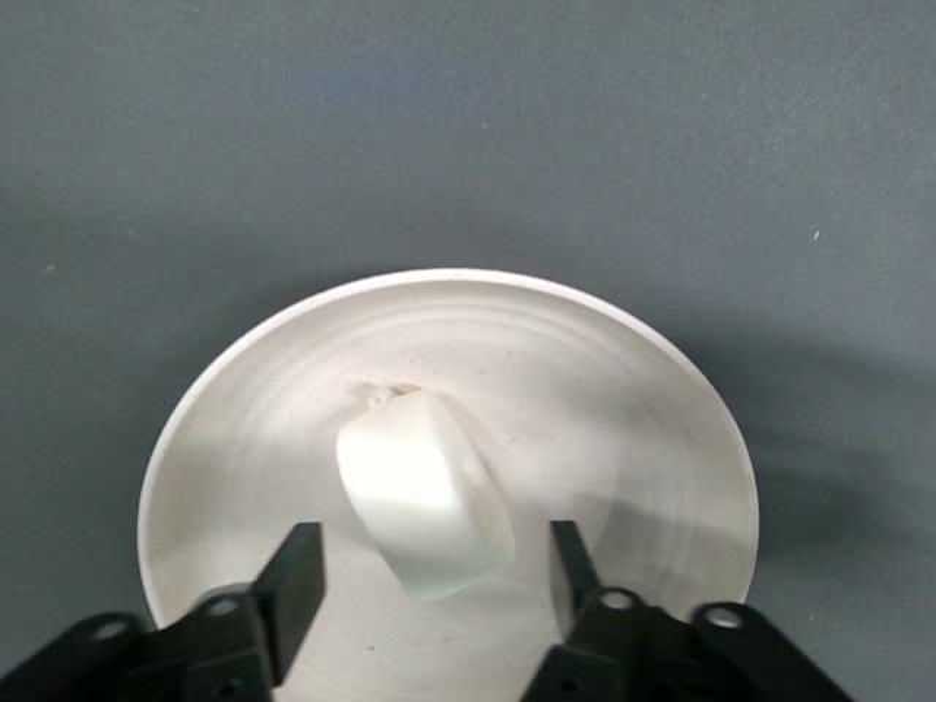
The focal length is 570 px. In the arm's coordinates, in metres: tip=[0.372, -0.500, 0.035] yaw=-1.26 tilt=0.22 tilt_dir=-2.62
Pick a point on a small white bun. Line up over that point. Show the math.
Small white bun: pixel (424, 495)
Where the gripper would land: (437, 560)
Offset right in the image: about -0.002 m
Offset up in the image: about 0.022 m
Image right, in the arm's axes = (cos(yaw), sin(yaw)) = (cos(-1.26), sin(-1.26)) = (0.306, -0.952)
Image up, in the arm's axes = (-sin(yaw), cos(yaw)) = (0.952, 0.306)
Move = offset right * image right + offset up * image up = -0.002 * (0.306, -0.952) + 0.022 * (0.952, 0.306) = (0.020, 0.009) m
New position = tip + move = (0.372, -0.500) + (0.020, 0.009) = (0.392, -0.491) m
Length of the move = sqrt(0.020^2 + 0.009^2) = 0.022 m
Lined up before moving (within 0.02 m)? 0.022 >= 0.02, so no
